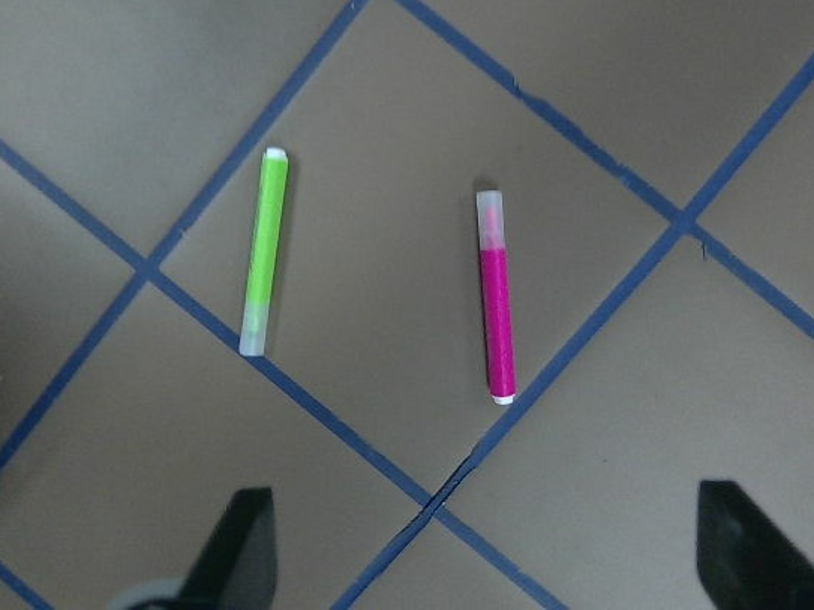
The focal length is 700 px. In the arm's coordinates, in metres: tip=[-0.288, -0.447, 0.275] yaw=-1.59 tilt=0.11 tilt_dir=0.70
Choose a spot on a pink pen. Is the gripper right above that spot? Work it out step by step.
Pink pen: pixel (495, 288)
Spot straight below the gripper: (485, 332)
Offset right in the image ≈ 0.006 m
Offset up in the image ≈ 0.027 m
Image right, in the arm's axes = (cos(yaw), sin(yaw)) = (cos(-1.59), sin(-1.59)) = (-0.019, -1.000)
Image up, in the arm's axes = (-sin(yaw), cos(yaw)) = (1.000, -0.019)
Move = offset right × image right + offset up × image up = 0.006 × (-0.019, -1.000) + 0.027 × (1.000, -0.019) = (0.027, -0.007) m
Goal = tip + move = (-0.288, -0.447) + (0.027, -0.007) = (-0.261, -0.454) m
Length of the move = √(0.027² + (-0.007)²) = 0.028 m
Lined up (within 0.02 m)? 0.028 ≥ 0.02, so no
